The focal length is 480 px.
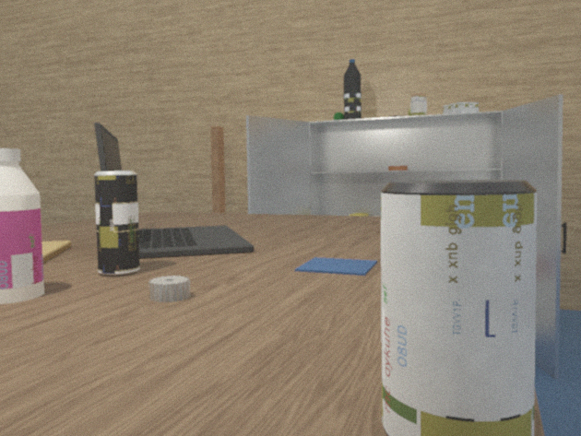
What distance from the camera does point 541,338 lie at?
1889 mm

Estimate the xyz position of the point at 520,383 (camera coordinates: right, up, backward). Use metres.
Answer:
(0.094, -0.068, -0.204)

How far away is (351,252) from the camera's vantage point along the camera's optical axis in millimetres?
766

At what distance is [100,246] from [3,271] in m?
0.134

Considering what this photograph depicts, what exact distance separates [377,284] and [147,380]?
0.314 m

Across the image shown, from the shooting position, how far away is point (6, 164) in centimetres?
47.8

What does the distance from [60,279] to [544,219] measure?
5.782 feet

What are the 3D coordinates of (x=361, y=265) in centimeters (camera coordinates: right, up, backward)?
(9.4, -6.2, -64.5)

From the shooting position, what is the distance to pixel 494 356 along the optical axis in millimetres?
198

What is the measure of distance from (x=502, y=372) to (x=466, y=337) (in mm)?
20

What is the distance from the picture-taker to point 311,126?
2.421 metres

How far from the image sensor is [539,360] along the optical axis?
1.915 metres

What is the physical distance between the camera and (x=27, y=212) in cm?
48.0

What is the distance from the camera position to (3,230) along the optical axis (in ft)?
1.526

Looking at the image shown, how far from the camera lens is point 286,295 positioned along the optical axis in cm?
50.0

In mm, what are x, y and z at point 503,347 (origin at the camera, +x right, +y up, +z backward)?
(85, -52, -199)
